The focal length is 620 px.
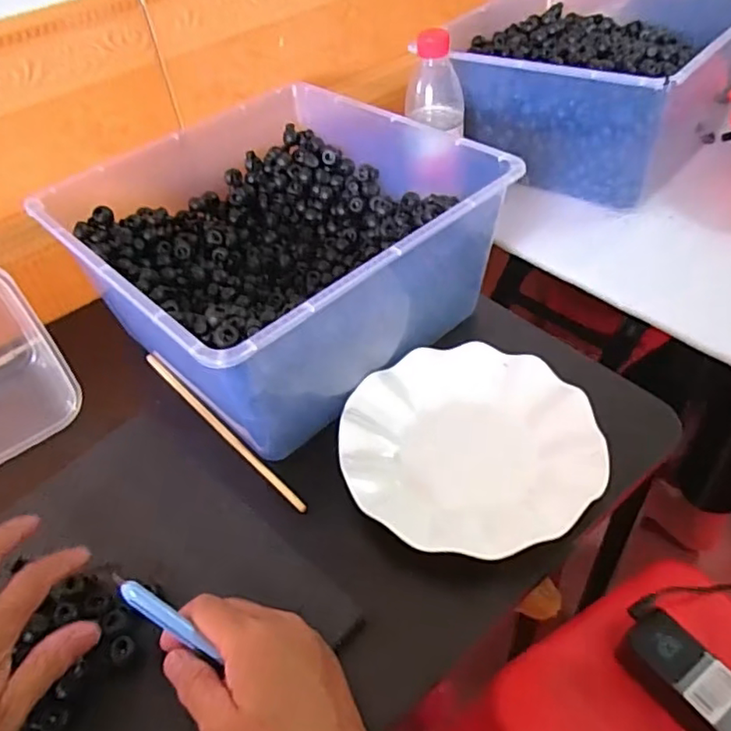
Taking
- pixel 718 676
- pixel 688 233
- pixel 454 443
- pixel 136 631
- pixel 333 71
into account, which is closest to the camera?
pixel 136 631

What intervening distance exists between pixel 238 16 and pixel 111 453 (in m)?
0.435

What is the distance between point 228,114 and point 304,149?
83 mm

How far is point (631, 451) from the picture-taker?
0.436m

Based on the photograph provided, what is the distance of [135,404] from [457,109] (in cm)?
44.4

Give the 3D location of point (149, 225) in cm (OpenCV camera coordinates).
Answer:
(-19.8, -12.8, 56.8)

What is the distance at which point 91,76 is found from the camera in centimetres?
55.3

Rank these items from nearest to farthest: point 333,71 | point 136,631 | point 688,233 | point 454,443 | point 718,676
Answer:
point 136,631 → point 454,443 → point 718,676 → point 688,233 → point 333,71

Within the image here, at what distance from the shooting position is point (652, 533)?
118.6 centimetres

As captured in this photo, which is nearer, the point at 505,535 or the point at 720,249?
the point at 505,535

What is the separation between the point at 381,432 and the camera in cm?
47.7

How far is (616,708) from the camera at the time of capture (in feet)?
1.934

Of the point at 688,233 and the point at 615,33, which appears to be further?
the point at 615,33

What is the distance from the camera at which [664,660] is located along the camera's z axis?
56.1 centimetres

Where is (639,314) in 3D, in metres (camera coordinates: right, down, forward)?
(0.246, -0.046, 0.557)

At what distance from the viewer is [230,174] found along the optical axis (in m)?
0.629

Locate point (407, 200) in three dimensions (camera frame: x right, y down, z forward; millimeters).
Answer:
(40, -155, 581)

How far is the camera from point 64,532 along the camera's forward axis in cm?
42.2

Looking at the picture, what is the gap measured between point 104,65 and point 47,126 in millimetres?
76

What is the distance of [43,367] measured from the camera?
0.571 meters

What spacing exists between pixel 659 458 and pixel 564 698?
29.3 centimetres

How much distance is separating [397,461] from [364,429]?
0.122 ft
